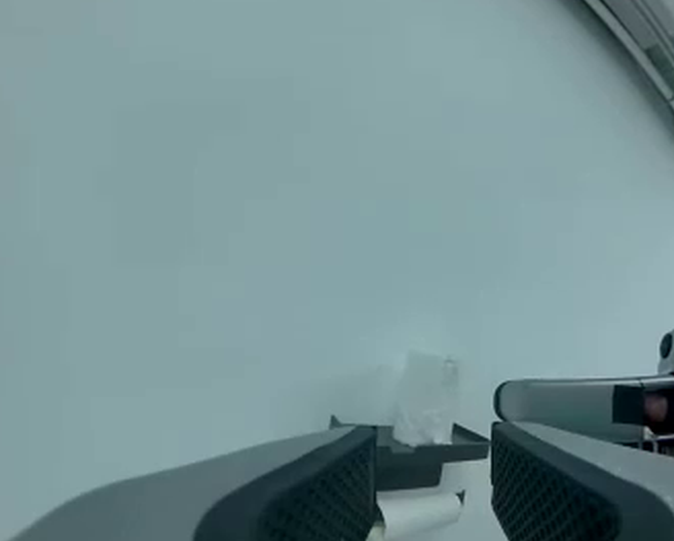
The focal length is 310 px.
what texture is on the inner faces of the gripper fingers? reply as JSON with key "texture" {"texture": "crosshatched grid"}
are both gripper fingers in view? yes, both
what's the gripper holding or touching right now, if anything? unclear; a dark piece with a whitish translucent bit sits between the jaws
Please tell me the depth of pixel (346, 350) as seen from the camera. 38.1 centimetres
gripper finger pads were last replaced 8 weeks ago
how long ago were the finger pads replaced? 8 weeks ago
